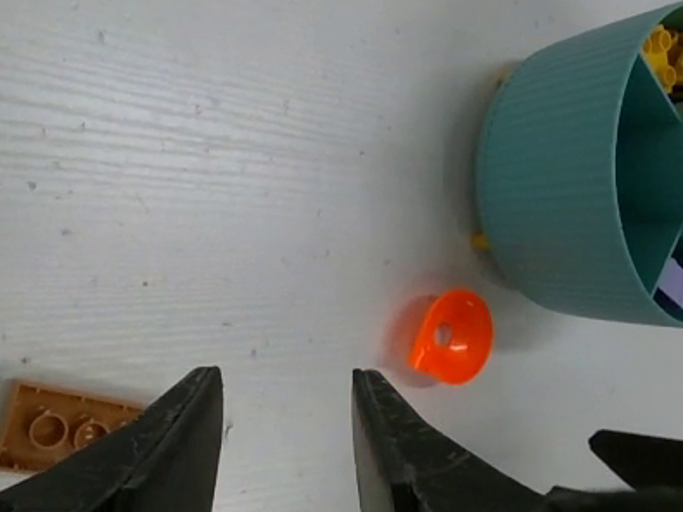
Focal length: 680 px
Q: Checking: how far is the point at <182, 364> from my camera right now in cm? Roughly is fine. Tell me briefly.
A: The point at <182, 364> sits about 27 cm away.
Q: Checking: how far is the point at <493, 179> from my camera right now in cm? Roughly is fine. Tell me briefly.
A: The point at <493, 179> sits about 34 cm away.
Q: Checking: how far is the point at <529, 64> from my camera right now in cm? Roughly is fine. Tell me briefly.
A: The point at <529, 64> sits about 34 cm away.
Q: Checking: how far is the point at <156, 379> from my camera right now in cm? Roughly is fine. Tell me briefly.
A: The point at <156, 379> sits about 27 cm away.
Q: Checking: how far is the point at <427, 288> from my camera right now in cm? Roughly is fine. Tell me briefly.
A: The point at <427, 288> sits about 35 cm away.
